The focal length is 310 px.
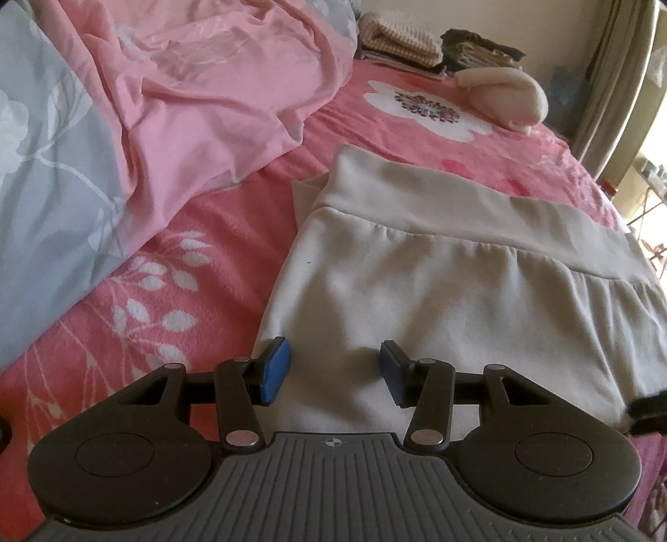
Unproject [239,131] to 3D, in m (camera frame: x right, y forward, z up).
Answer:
(-0.089, 0.261, 0.136)

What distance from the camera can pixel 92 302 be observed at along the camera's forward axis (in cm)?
15.8

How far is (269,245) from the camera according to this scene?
0.213 m

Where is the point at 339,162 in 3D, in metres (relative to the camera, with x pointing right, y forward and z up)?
(0.004, 0.245, 0.094)

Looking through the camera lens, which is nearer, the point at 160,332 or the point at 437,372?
the point at 437,372

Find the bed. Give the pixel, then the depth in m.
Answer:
(175, 267), 0.189 m

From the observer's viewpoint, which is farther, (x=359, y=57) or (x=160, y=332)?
(x=359, y=57)

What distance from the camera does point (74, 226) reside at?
0.146 meters

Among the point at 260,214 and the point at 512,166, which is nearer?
the point at 260,214

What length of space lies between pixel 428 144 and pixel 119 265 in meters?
0.386

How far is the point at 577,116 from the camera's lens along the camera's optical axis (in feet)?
3.975

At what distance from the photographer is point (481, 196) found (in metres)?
0.249

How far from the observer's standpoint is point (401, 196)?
0.238 metres

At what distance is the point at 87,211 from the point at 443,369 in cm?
21.4

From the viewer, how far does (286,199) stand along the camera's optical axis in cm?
25.2

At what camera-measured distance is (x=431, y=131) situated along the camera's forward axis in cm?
42.1

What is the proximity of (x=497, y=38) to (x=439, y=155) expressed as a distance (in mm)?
1606

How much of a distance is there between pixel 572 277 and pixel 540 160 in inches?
14.40

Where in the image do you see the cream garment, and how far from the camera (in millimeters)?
(438,292), 189 millimeters
